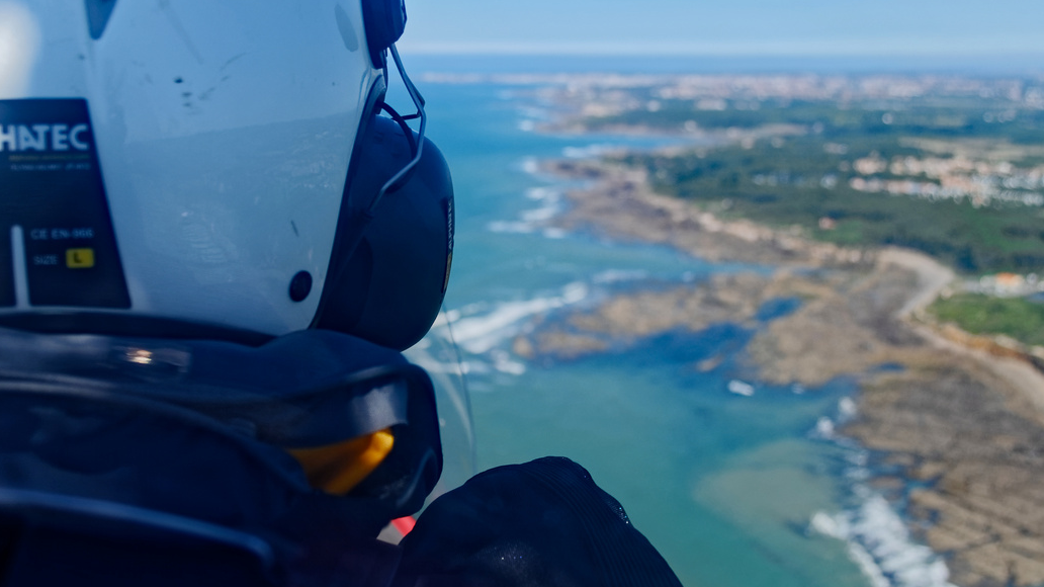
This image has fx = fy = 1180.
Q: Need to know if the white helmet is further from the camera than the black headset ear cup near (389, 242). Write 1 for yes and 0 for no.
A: 0
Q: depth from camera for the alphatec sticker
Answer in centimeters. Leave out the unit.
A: 41.8
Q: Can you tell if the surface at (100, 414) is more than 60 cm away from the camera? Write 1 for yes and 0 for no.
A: 0
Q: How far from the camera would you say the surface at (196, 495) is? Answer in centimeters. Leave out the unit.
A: 33.3
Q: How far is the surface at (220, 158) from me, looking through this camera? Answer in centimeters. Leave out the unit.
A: 44.7
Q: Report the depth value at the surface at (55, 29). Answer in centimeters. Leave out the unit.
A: 42.3
